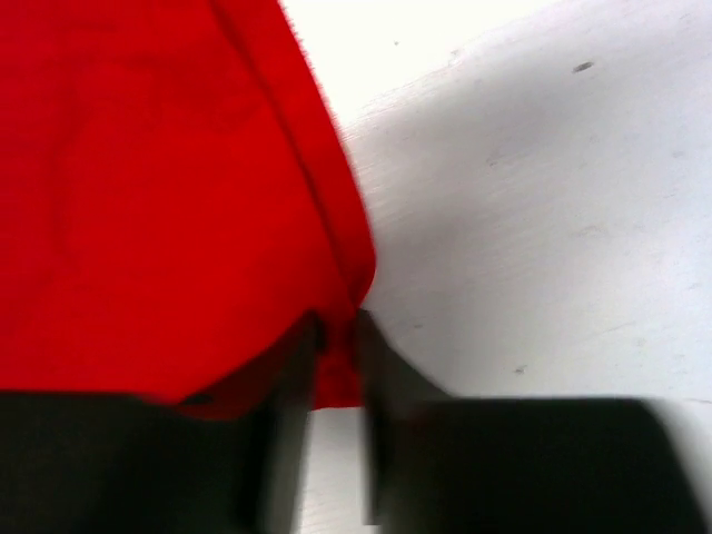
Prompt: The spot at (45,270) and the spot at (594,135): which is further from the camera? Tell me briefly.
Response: My answer is the spot at (45,270).

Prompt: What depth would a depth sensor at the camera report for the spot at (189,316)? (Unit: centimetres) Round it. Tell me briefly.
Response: 15 cm.

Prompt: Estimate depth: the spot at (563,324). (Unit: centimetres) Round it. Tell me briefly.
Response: That's 15 cm.

